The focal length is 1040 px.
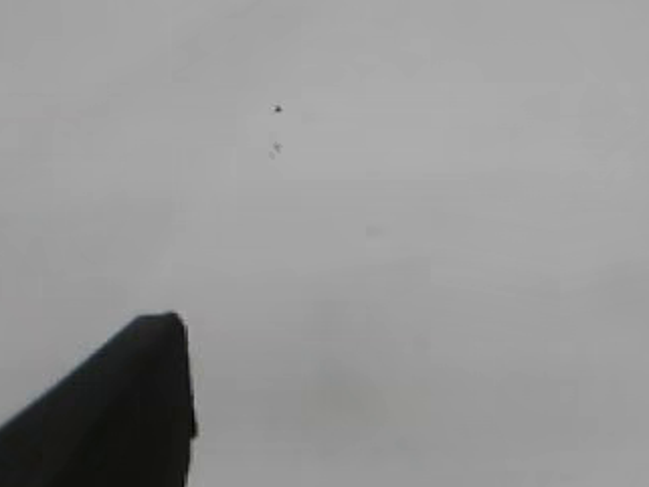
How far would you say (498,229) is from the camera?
394 millimetres

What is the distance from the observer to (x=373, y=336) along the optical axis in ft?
1.247

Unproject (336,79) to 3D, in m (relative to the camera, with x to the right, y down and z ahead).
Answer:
(0.005, -0.069, 0.441)

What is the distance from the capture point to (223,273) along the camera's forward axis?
402 mm

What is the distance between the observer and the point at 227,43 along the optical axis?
459 mm

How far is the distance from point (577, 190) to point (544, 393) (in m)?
0.084

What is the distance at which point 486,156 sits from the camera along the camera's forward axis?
0.411m

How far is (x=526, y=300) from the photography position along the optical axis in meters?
0.377

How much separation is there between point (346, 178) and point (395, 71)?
57 millimetres

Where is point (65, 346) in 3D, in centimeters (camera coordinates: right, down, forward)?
(-9.2, 3.6, 39.6)

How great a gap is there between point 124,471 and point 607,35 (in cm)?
37.9

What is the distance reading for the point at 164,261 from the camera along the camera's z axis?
1.339ft

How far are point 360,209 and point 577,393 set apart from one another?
109 millimetres

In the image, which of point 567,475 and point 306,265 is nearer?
point 567,475

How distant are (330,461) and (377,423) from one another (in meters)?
0.020

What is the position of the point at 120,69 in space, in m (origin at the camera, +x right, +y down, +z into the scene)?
(-0.088, -0.075, 0.460)

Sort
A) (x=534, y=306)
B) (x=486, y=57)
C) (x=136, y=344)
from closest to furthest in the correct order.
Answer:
(x=136, y=344)
(x=534, y=306)
(x=486, y=57)

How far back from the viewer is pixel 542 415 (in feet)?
1.167

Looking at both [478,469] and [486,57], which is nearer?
[478,469]

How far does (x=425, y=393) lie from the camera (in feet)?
1.201

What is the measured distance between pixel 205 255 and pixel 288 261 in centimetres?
3.2

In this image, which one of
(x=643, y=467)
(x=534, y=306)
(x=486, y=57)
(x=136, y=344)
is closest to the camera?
(x=136, y=344)

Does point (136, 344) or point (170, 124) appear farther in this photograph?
point (170, 124)
